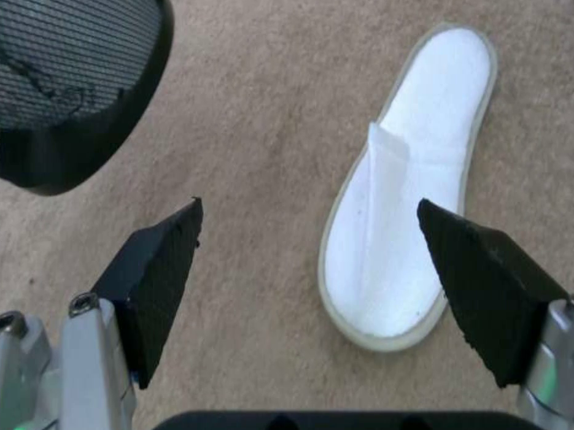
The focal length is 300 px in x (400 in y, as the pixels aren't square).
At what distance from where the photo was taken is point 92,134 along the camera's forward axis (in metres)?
0.232

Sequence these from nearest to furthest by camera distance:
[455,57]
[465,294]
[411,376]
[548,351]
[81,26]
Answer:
[548,351] → [465,294] → [81,26] → [411,376] → [455,57]

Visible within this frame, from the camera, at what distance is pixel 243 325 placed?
0.980 ft

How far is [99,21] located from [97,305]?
198 millimetres

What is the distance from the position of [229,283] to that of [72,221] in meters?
0.275

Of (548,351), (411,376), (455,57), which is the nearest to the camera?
(548,351)

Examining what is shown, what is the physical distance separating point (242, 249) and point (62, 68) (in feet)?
0.623

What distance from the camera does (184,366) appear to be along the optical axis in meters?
0.303

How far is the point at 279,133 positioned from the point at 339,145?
76 mm

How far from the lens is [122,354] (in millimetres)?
77

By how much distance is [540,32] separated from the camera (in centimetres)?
32.1

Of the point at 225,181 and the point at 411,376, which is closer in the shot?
the point at 411,376

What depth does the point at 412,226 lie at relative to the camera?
0.832 feet

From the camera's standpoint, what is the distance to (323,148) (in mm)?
341

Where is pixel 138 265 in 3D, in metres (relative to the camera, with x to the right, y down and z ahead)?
(-0.043, 0.011, 0.086)

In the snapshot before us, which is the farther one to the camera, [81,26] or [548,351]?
[81,26]

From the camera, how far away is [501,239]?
0.312 ft

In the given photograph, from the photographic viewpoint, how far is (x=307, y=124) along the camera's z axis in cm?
35.9

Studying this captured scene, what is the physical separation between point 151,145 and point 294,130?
20.8cm

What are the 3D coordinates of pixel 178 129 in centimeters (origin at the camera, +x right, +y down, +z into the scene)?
(-15.1, -8.9, 41.5)

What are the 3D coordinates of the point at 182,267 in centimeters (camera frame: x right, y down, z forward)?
(-3.8, 1.4, 10.8)

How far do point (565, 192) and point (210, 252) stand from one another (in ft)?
1.115
